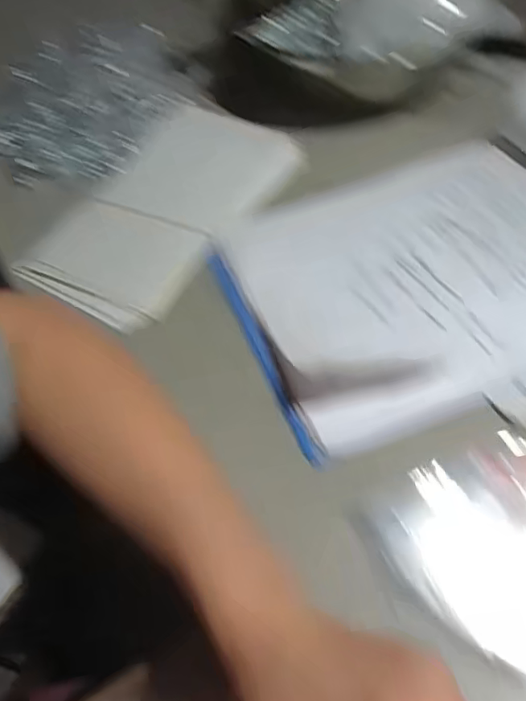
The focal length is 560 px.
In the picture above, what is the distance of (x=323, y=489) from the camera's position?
32.6 cm

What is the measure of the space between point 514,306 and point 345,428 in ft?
0.508

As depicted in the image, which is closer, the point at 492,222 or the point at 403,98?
the point at 492,222

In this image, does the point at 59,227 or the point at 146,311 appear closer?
the point at 146,311

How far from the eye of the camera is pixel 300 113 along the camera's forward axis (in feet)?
1.860

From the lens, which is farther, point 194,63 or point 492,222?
point 194,63

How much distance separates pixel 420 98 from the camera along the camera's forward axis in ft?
1.826

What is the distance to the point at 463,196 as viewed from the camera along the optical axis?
448 mm

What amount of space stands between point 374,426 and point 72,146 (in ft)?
1.377

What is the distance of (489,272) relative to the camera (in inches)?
16.32

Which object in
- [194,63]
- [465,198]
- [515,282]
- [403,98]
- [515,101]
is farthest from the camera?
[194,63]

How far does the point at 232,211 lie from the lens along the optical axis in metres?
0.482

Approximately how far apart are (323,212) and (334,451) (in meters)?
0.223

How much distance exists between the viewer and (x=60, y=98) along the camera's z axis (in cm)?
58.7

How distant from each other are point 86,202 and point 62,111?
0.470 ft

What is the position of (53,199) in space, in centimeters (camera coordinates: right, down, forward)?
(-19.6, -14.1, 52.5)

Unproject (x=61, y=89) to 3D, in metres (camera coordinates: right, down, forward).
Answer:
(-0.215, -0.278, 0.605)

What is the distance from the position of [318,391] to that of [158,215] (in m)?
0.232

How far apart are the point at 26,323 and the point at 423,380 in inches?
9.72

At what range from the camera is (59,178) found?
1.798 feet

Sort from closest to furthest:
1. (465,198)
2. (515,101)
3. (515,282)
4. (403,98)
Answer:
1. (515,282)
2. (465,198)
3. (515,101)
4. (403,98)

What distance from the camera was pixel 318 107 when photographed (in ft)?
1.849

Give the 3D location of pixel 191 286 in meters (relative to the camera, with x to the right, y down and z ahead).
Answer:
(-0.054, -0.048, 0.423)
